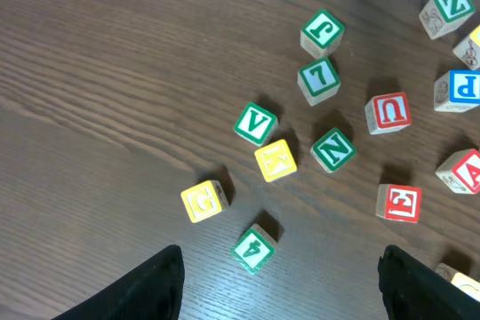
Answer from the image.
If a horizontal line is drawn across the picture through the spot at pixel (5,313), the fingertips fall above it.
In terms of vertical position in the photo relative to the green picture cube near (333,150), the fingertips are further down.
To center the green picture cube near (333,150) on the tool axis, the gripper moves 0.05 m right and 0.03 m down.
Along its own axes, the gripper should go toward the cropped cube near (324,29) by 0.04 m right and 0.06 m up.
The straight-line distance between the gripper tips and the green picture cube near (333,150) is 0.17 m.
